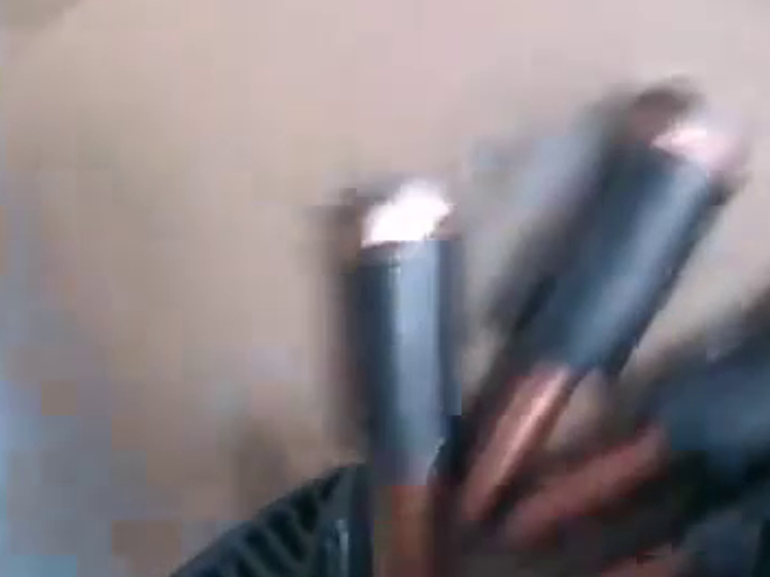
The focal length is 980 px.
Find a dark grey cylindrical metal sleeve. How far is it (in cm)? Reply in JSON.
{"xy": [405, 287], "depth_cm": 14.8}
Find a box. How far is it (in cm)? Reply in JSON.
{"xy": [156, 16], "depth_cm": 17.3}
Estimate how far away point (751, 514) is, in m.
0.14
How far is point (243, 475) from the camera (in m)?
0.18
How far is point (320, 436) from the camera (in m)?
0.17
